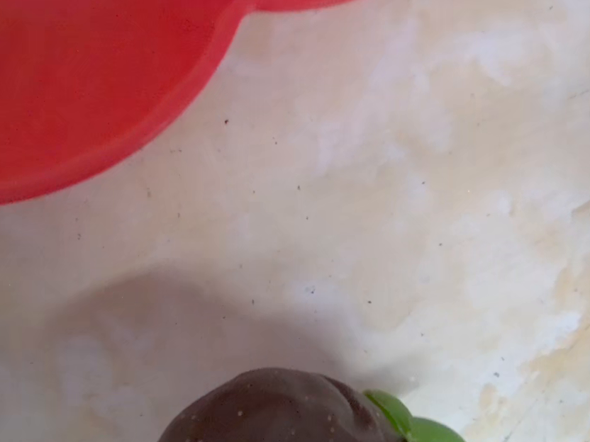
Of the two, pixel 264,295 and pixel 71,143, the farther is pixel 264,295.
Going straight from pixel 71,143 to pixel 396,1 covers eleven centimetres.
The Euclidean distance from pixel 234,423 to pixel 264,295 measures five centimetres.
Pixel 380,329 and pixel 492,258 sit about four centimetres from each other.
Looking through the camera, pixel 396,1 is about fifteen centimetres away.
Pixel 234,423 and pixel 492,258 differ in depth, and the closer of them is pixel 234,423.
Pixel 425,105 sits fourteen centimetres from the camera.
